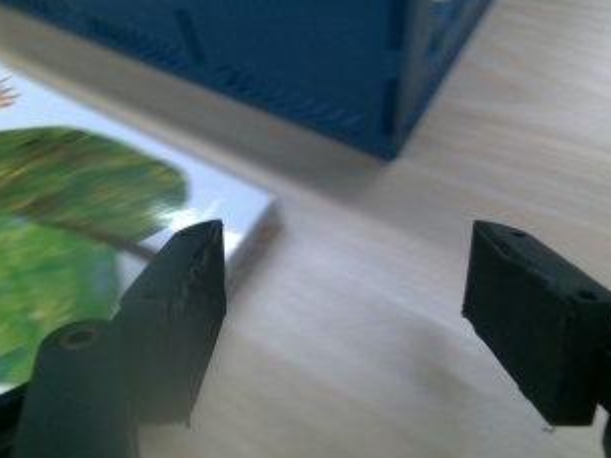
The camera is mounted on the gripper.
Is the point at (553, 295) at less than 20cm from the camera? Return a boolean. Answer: True
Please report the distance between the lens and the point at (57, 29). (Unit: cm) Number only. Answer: 21.9
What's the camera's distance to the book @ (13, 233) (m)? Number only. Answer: 0.153
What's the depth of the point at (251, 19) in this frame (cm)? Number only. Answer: 14.1
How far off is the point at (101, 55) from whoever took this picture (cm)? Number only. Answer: 20.6
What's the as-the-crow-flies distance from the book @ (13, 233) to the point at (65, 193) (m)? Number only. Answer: 0.022
